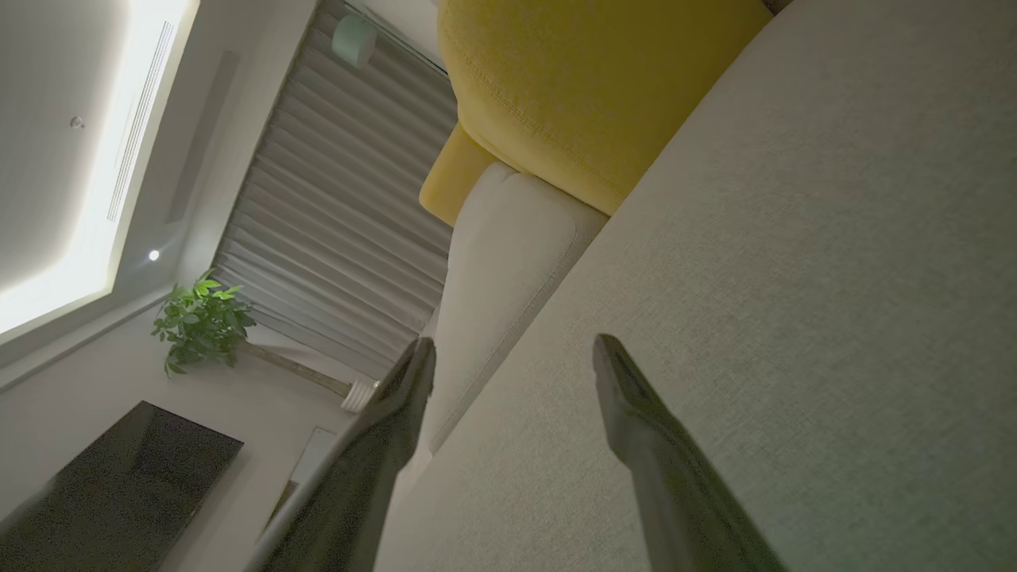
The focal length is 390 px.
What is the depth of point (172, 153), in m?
2.901
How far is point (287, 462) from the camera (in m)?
2.950
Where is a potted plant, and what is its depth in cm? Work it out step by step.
Position in the image: (203, 317)
Edge pixels: (160, 339), (253, 305)
Apparent size = √((253 − 160)² + (339 − 305)²) = 99 px
Real size ≈ 77.0 cm
Depth = focal length × real size / apparent size = 390 × 77.0 / 99 = 303.3 cm
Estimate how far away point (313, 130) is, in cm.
341.7
